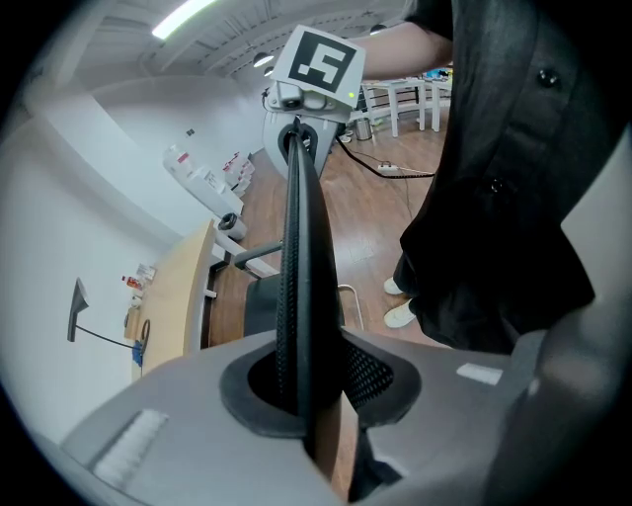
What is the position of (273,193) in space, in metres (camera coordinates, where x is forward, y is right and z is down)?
(2.032, -0.622, -0.854)

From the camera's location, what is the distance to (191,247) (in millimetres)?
632

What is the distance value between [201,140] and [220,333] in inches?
120.69

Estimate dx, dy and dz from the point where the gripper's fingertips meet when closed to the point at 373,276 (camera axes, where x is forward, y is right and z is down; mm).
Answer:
(879, 397, 118)

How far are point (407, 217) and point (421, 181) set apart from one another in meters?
0.51

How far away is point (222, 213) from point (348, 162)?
187.9 centimetres

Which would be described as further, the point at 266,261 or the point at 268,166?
the point at 268,166

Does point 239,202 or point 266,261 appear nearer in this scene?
point 266,261

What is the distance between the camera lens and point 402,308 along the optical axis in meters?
0.81

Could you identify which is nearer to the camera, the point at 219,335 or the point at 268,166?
the point at 219,335

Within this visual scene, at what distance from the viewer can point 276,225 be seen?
165.6cm

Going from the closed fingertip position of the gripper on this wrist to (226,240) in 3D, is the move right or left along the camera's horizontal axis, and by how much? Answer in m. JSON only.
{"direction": "left", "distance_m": 0.523}

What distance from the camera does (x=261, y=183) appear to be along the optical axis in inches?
93.27

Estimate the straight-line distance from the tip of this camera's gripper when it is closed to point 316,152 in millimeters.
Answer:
201

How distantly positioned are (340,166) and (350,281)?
4.881ft

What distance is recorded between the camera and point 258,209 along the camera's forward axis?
6.497 feet

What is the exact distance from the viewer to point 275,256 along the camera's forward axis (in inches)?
56.03

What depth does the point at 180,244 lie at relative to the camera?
2.435 feet

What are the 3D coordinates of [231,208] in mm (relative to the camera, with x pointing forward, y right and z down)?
(1911, -1205, -626)

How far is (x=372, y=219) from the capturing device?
120.3 centimetres

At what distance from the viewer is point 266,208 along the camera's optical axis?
1.91 m

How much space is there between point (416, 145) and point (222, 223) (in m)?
2.64

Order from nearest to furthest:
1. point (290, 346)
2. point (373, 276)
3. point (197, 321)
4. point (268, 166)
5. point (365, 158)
point (290, 346) → point (197, 321) → point (373, 276) → point (365, 158) → point (268, 166)

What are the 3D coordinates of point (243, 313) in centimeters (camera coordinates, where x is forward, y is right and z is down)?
(126.9, -68.8, 59.2)

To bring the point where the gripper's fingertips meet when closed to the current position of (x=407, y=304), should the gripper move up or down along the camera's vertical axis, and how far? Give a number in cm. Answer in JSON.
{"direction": "down", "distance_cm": 28.0}

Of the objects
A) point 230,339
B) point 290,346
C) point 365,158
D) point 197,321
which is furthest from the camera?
point 365,158

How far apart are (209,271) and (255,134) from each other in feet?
14.79
